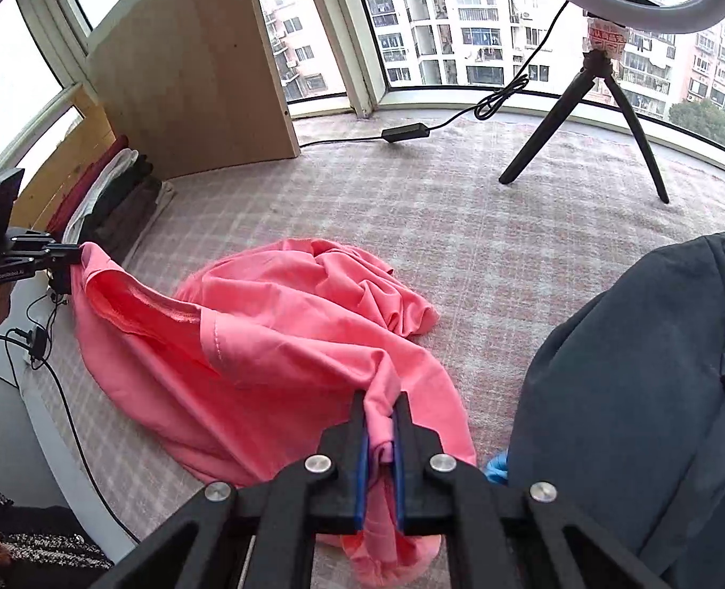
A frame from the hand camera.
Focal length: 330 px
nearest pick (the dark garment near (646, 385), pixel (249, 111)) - the dark garment near (646, 385)
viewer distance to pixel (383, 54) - 435 millimetres
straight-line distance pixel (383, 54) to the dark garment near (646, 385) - 558 millimetres
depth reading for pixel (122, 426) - 302 millimetres
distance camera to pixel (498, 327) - 248 millimetres
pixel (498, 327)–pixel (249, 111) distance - 464 millimetres
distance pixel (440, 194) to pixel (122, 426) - 472 millimetres
